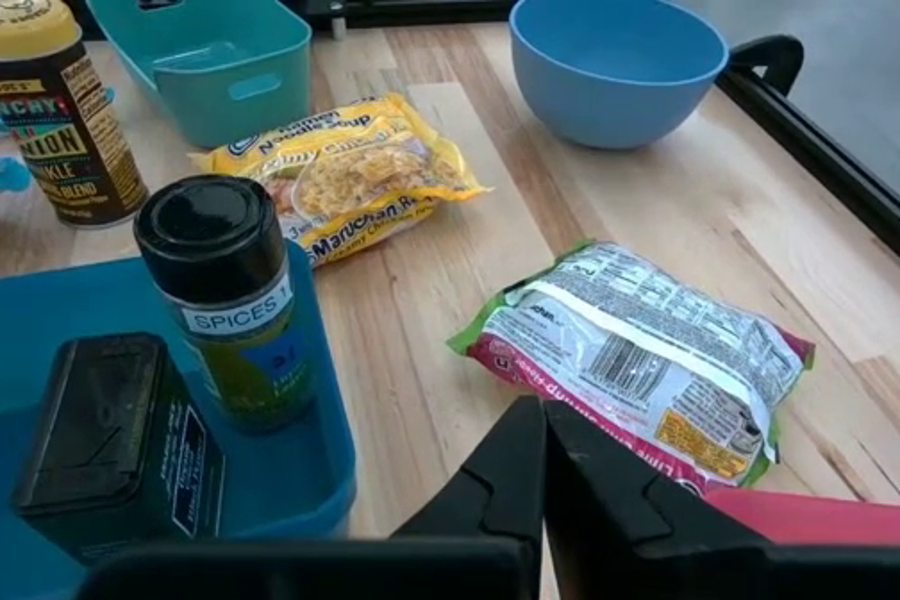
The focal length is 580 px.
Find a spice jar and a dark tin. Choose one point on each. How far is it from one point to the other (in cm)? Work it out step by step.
Spice jar: at (240, 306), depth ≈ 19.7 cm
Dark tin: at (106, 438), depth ≈ 16.1 cm
Gap across the image ≈ 4.4 cm
Depth gap = 19.7 - 16.1 = 3.6 cm
Total distance = √(gap across the image² + depth gap²) = √(4.4² + 3.6²) = 5.7 cm
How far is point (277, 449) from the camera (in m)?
0.254
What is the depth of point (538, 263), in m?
0.344
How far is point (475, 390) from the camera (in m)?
0.283
